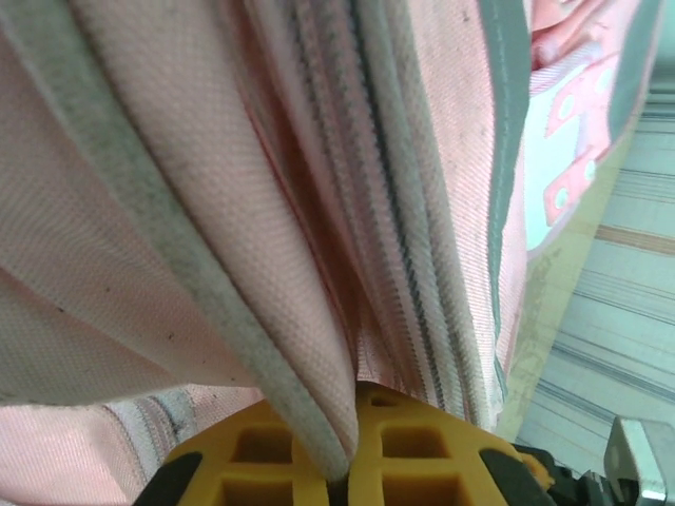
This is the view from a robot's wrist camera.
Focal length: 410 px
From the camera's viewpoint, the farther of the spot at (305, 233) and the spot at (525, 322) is the spot at (525, 322).
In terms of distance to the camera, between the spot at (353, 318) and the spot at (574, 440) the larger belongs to the spot at (574, 440).
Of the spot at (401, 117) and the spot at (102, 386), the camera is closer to the spot at (401, 117).
